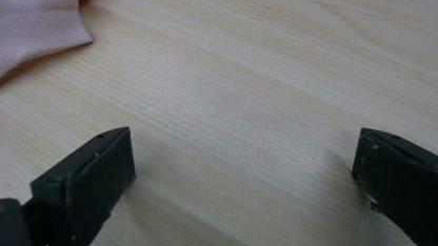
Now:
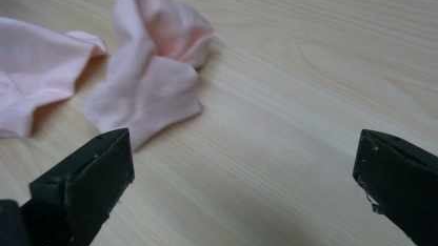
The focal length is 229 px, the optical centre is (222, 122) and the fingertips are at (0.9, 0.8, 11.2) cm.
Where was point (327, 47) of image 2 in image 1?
out of view
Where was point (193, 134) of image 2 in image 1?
[77, 68]
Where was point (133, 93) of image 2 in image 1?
out of view
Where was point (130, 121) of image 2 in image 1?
out of view
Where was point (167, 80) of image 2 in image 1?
out of view
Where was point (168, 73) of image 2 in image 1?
out of view
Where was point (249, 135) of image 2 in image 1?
[153, 65]
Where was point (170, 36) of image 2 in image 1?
out of view
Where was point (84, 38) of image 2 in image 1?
out of view
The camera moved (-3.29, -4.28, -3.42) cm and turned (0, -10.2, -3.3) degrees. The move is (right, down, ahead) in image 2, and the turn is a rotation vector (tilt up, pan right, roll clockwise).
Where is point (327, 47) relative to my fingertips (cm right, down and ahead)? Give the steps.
Match in image 1: out of view, so can't triangulate
Estimated depth ≈ 19.0 cm
Right of the camera = (x - centre x) * depth / focal length = (327 - 222) * 19.0 / 229 = 8.7 cm
Down from the camera = (y - centre y) * depth / focal length = (47 - 122) * 19.0 / 229 = -6.2 cm
Offset = (right, down, depth) - fingertips = (8.7, -6.2, 19.0) - (0.9, 0.8, 11.2) = (7.8, -7.0, 7.8) cm
Would closing now pinch that exact spot? no
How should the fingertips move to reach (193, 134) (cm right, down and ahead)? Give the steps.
Match in image 1: (77, 68)
Lens distortion: small
With the camera's turn undone = (77, 68) rotated by (0, 10.2, 3.3) degrees = (132, 66)
Shift in y = 66 - 134 = -68 px
Pixels from centre = 66 - 122 = -56 px
Depth = (focal length * move down - pixels from centre * move ahead) / shift = (229 * (-4.28) - (-56) * (-3.42)) / (-68) = (-980.12 - 191.52) / (-68) = -1171.64 / (-68) = 17.2 cm
Right of the camera = (x - centre x) * depth / focal length = (193 - 222) * 17.2 / 229 = -2.2 cm
Down from the camera = (y - centre y) * depth / focal length = (134 - 122) * 17.2 / 229 = 0.9 cm
Offset = (right, down, depth) - fingertips = (-2.2, 0.9, 17.2) - (0.9, 0.8, 11.2) = (-3.1, 0.1, 6.0) cm
Would closing now pinch that exact spot? no
